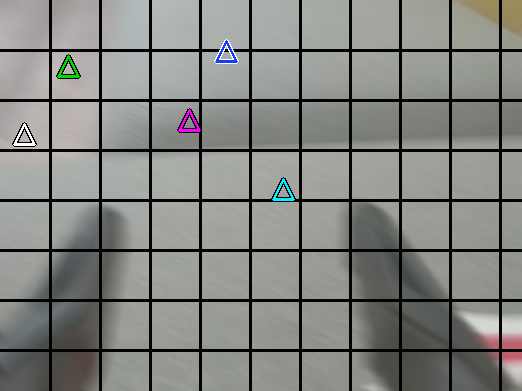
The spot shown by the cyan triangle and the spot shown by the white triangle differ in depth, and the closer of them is the spot shown by the cyan triangle.
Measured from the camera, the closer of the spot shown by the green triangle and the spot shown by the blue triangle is the spot shown by the blue triangle.
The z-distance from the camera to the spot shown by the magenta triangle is 57.2 centimetres.
